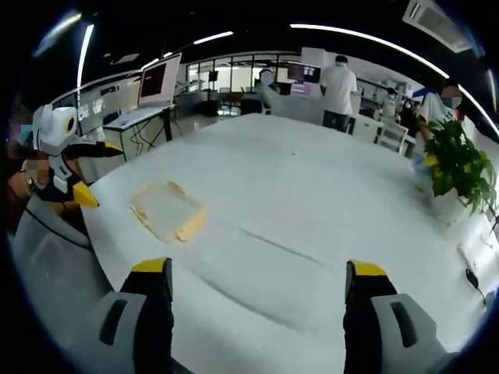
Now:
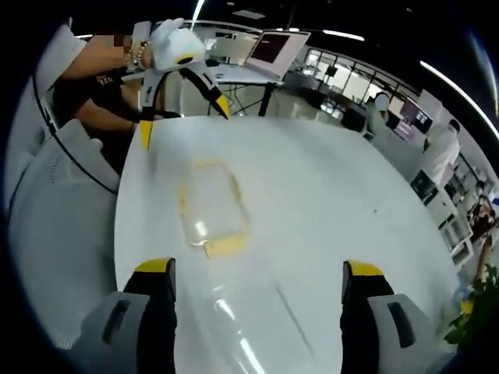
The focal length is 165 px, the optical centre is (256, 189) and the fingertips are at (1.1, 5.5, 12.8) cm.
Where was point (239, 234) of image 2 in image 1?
[197, 215]
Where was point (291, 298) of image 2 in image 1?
[264, 234]
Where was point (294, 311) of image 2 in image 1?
[274, 240]
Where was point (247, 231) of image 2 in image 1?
[204, 211]
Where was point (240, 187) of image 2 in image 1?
[182, 187]
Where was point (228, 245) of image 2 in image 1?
[194, 225]
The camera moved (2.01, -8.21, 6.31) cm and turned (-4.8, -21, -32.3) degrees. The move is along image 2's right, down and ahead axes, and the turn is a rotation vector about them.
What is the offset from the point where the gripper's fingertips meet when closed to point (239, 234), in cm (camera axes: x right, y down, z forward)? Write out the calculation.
Same point in image 1: (197, 215)
Lens distortion: small
Without the rotation = (197, 215) rotated by (4.8, 21, 32.3) degrees = (256, 183)
Shift in y = 183 - 234 = -51 px
Pixels from centre = 183 - 189 = -6 px
Depth = (focal length × move down - pixels from centre × move ahead) / shift = (165 × (-8.21) - (-6) × 6.31) / (-51) = (-1354.65 - (-37.86)) / (-51) = -1316.79 / (-51) = 25.8 cm
Right of the camera ≈ -2.7 cm
Down from the camera ≈ 7.2 cm
Offset = (right, down, depth) - fingertips = (-2.7, 7.2, 25.8) - (1.1, 5.5, 12.8) = (-3.8, 1.7, 13.0) cm
Between the fingers? no
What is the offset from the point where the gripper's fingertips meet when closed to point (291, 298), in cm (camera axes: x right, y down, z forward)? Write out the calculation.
Same point in image 1: (264, 234)
Lens distortion: too large to triangulate
Depth ≈ 19.4 cm
Right of the camera ≈ 4.9 cm
Down from the camera ≈ 15.5 cm
Offset = (right, down, depth) - fingertips = (4.9, 15.5, 19.4) - (1.1, 5.5, 12.8) = (3.8, 10.0, 6.6) cm
Between the fingers? no
